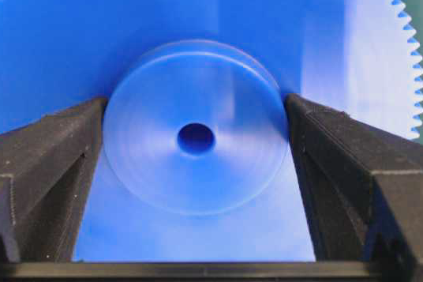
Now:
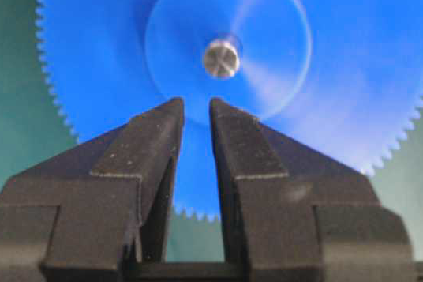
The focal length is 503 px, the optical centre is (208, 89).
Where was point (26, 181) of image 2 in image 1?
on the gripper
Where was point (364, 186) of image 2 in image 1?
on the gripper
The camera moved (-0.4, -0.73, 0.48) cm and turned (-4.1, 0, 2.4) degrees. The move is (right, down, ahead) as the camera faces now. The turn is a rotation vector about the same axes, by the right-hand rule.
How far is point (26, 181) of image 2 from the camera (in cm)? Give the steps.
Same point in image 1: it moves with the camera, so can't triangulate
Depth by eye ≈ 10.2 cm
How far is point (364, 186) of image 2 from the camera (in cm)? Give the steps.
Same point in image 1: it moves with the camera, so can't triangulate
Depth by eye ≈ 10.1 cm
